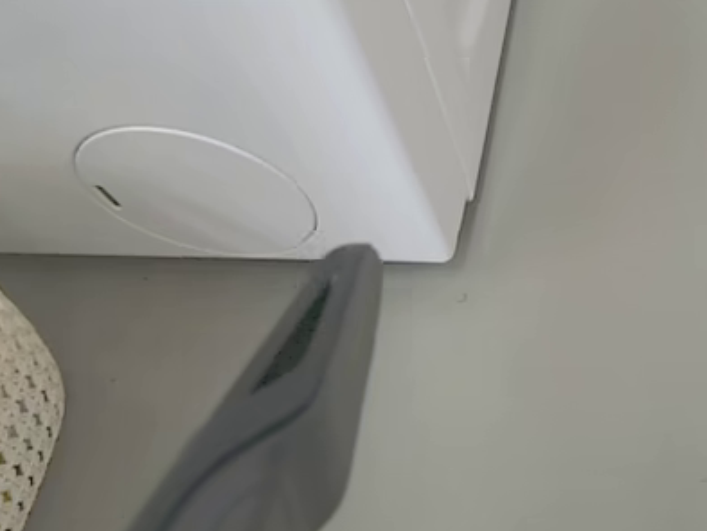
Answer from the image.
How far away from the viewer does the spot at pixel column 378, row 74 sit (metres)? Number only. 0.319
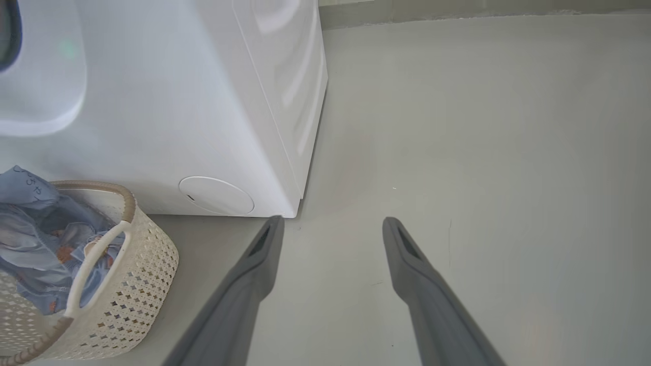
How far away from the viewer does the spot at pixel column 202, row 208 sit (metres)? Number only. 0.390
